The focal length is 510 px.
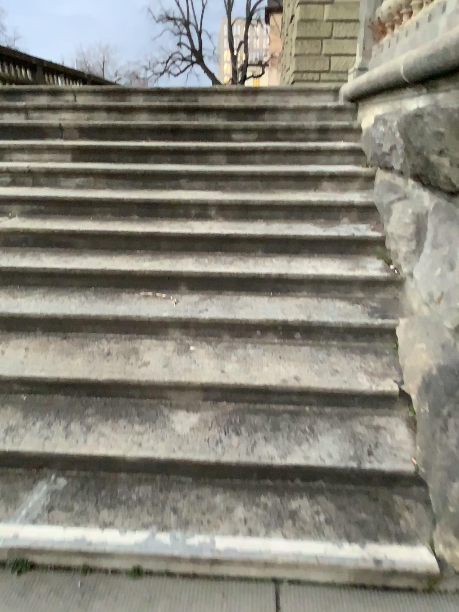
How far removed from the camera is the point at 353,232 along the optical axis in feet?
9.85

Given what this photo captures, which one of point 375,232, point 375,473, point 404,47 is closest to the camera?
point 375,473

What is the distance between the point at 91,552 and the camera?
5.57ft

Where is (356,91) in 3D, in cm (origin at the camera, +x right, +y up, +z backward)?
(91, 148, -359)

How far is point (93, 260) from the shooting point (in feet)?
9.65

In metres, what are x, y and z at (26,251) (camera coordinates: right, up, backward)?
(-1.21, 0.29, -3.02)

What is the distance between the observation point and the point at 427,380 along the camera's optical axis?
1934mm

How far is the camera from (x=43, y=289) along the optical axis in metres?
2.78

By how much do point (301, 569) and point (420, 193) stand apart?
65.1 inches

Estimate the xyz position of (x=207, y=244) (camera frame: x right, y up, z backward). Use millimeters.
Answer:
(-125, 337, -3072)

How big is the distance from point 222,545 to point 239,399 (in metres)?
0.69

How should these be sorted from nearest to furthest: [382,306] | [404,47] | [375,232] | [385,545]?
[385,545], [382,306], [375,232], [404,47]

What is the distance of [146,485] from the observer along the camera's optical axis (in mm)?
1962

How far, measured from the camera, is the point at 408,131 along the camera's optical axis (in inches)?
77.7

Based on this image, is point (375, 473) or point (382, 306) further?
point (382, 306)

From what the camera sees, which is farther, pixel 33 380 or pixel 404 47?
pixel 404 47

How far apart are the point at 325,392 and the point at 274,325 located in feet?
1.53

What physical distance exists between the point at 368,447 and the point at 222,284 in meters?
1.20

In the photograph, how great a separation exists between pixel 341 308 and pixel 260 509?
1.13 meters

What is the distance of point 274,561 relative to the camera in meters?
1.62

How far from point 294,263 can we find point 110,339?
1.12 meters

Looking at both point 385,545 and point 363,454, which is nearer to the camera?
point 385,545

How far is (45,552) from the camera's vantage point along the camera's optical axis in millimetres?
1716
